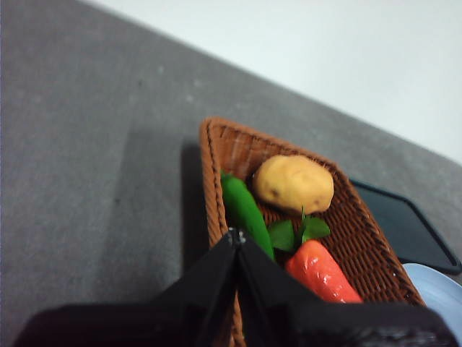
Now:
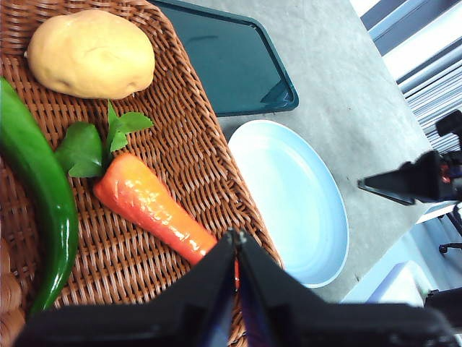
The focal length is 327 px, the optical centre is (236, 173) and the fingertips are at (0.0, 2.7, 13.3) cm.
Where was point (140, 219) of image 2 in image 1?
[322, 291]
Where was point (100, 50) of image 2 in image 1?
[302, 173]
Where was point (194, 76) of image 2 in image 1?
[364, 206]
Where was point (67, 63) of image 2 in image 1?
[280, 179]
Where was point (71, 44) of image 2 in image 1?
[285, 167]
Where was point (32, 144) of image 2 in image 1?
[256, 216]
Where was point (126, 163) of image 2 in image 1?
[315, 244]
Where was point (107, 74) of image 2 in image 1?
[303, 190]
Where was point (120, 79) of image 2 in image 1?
[310, 195]
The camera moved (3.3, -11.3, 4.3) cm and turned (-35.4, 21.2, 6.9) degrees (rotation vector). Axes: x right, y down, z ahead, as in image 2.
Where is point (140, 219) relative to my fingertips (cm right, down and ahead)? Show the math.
Same point in image 1: (322, 291)
Lens distortion: small
Corrected for the turn = (322, 291) rotated by (35.4, -21.2, -6.9) degrees = (195, 76)
Shift in y = 76 - 219 = -143 px
Pixels from centre = 76 - 173 = -97 px
Depth = (focal length · move down - pixels from centre · move ahead) / shift = (327 · (-11.3) - (-97) · 4.3) / (-143) = (-3695.1 - (-417.1)) / (-143) = -3278 / (-143) = 22.9 cm
Right of the camera = (x - centre x) · depth / focal length = (140 - 236) · 22.9 / 327 = -6.7 cm
Down from the camera = (y - centre y) · depth / focal length = (219 - 173) · 22.9 / 327 = 3.2 cm
From the fingertips = (right, down, depth) - fingertips = (-6.7, 3.2, 22.9) - (0.0, 2.7, 13.3) = (-6.7, 0.5, 9.6) cm
Between the fingers? no
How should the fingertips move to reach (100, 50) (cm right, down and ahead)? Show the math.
Same point in image 1: (302, 173)
Lens distortion: small
Corrected for the turn = (302, 173) rotated by (35.4, -21.2, -6.9) degrees = (161, -63)
Shift in y = -63 - 50 = -113 px
Pixels from centre = -63 - 173 = -236 px
Depth = (focal length · move down - pixels from centre · move ahead) / shift = (327 · (-11.3) - (-236) · 4.3) / (-113) = (-3695.1 - (-1014.8)) / (-113) = -2680.3 / (-113) = 23.7 cm
Right of the camera = (x - centre x) · depth / focal length = (100 - 236) · 23.7 / 327 = -9.9 cm
Down from the camera = (y - centre y) · depth / focal length = (50 - 173) · 23.7 / 327 = -8.9 cm
From the fingertips = (right, down, depth) - fingertips = (-9.9, -8.9, 23.7) - (0.0, 2.7, 13.3) = (-9.9, -11.6, 10.4) cm
Between the fingers? no
